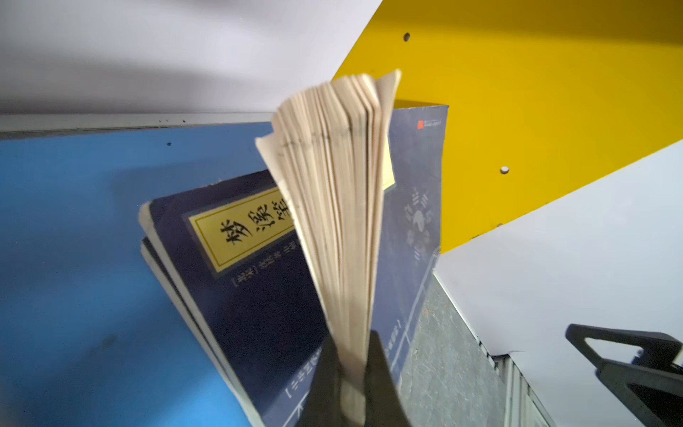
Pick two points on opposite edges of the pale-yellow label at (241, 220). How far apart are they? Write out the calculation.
Actual size: about 3.0 cm
Edges: (232, 202), (257, 250)
Size in the image = sqrt((257 - 232)^2 + (250 - 202)^2) = 54 px
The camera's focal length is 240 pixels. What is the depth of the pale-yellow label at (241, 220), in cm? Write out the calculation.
Distance = focal length * actual size / size in the image = 240 * 3.0 / 54 = 13.3 cm
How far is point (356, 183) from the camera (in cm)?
6.9
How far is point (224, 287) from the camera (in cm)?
12.3
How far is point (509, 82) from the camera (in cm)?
16.8
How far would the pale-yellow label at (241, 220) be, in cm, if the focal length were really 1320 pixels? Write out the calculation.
Distance = focal length * actual size / size in the image = 1320 * 3.0 / 54 = 73.3 cm
